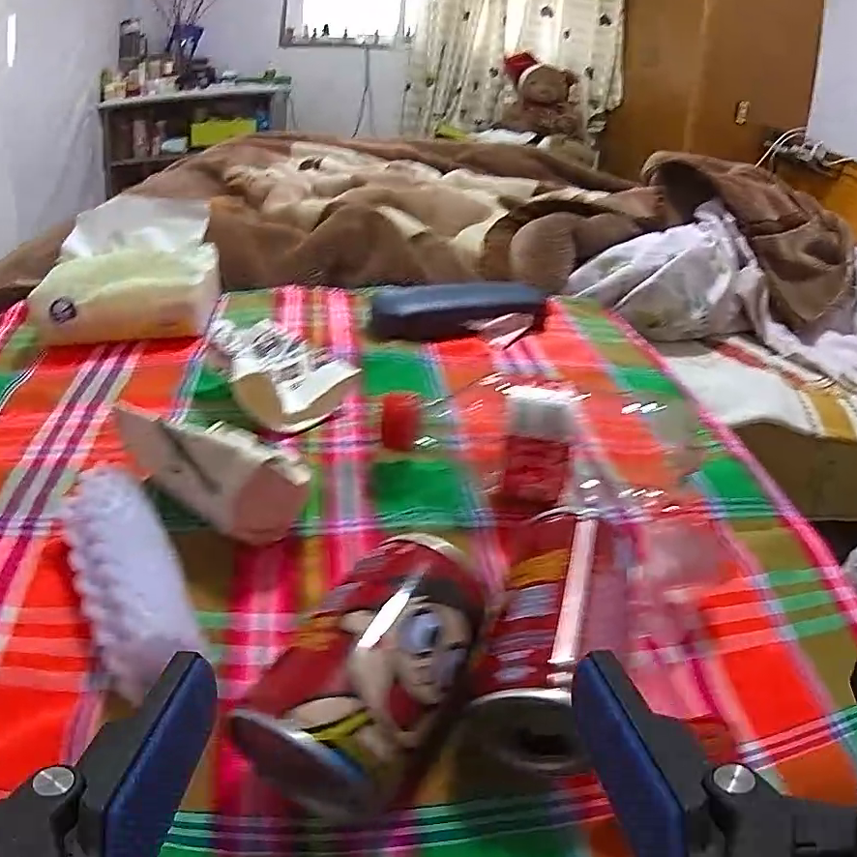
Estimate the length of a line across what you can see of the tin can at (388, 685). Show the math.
Physical size: about 5.0 cm
Edge pixels: (304, 619), (436, 723)
Size in the image = sqrt((436 - 304)^2 + (723 - 619)^2) = 168 px
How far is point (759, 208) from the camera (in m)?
0.842
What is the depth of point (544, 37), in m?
1.997
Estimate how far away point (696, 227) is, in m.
0.842
